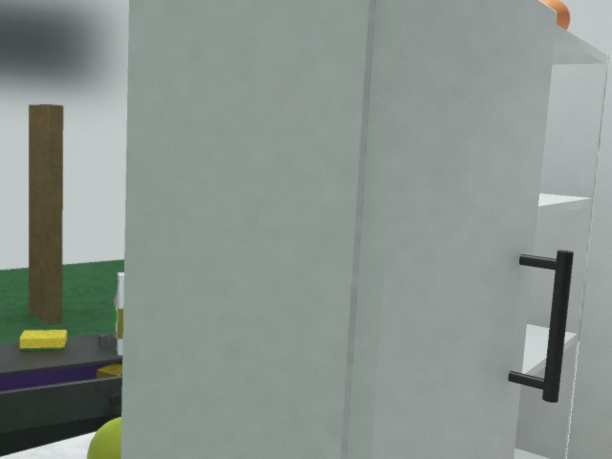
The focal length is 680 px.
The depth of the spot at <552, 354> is 47.1 cm.
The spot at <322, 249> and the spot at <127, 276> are 15.0 cm apart.
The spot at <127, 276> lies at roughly 42.1 cm from the camera.
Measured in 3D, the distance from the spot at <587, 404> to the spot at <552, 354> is 29.0 cm.
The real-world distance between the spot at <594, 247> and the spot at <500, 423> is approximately 29.1 cm.
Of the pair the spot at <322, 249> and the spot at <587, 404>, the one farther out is the spot at <587, 404>.
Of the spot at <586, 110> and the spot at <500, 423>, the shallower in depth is the spot at <500, 423>.
